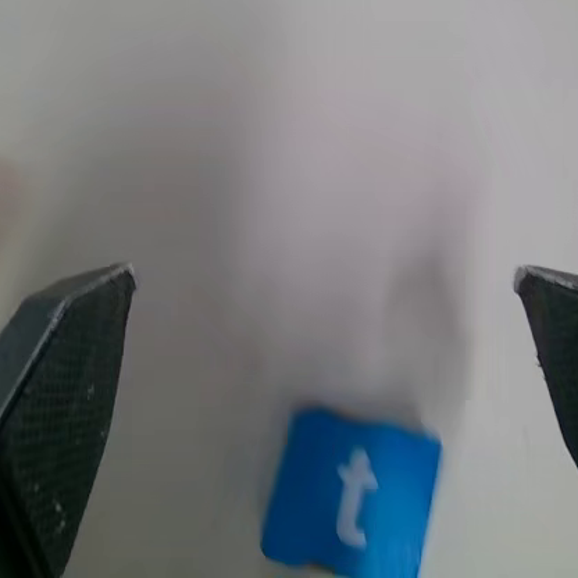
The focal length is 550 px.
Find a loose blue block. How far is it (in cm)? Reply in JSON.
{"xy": [353, 489], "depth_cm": 10.5}
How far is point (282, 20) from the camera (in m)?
0.141
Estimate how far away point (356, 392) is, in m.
0.113
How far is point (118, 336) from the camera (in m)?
0.089
